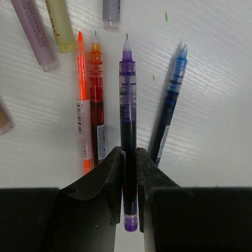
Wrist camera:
What's your best estimate of how long the purple pen at (127,94) is? [mm] Roughly is fine. Answer in a sentence.
Answer: I'd guess 131mm.
How far away does the purple pen at (127,94) sit from the point where this was shot? [mm] Roughly is fine. Tell me briefly.
Answer: 110mm from the camera.
